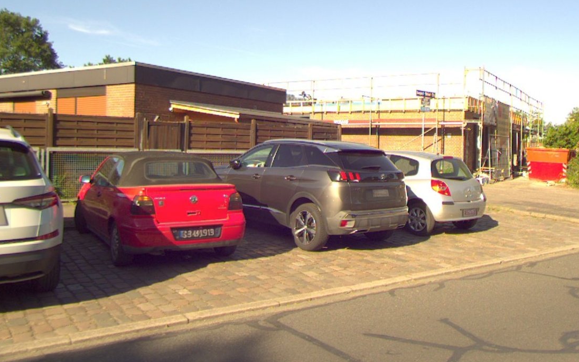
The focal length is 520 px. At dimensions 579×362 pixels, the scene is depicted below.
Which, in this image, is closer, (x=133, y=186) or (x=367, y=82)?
(x=133, y=186)

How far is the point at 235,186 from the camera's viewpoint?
685 cm

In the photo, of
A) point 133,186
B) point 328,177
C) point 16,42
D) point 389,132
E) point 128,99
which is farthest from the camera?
point 16,42

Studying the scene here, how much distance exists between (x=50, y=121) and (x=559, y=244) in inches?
402

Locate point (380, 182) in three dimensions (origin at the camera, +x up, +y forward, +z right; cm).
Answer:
(-2, 794, 139)

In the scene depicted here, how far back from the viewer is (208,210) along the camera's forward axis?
6.66 metres

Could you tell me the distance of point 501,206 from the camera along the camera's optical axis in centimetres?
1326

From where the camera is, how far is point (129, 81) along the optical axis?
48.5ft

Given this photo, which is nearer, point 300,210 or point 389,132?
point 300,210

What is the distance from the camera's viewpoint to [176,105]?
53.1 feet

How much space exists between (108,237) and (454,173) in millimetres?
6104

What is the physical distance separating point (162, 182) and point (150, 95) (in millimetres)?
9731

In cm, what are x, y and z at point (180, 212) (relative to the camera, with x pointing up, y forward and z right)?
(-37, 646, -133)

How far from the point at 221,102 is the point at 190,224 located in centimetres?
1193

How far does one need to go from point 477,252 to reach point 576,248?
6.47 feet

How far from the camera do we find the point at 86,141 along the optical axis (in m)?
11.7

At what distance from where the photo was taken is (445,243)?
28.1 ft

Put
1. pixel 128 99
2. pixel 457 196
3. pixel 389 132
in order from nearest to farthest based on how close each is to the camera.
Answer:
1. pixel 457 196
2. pixel 128 99
3. pixel 389 132

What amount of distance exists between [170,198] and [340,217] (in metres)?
2.49

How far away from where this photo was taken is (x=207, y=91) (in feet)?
57.0

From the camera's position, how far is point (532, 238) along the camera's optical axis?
9.12 meters

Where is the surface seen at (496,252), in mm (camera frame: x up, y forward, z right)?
(-1047, 7887, 3149)

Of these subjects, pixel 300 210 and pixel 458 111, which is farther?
pixel 458 111
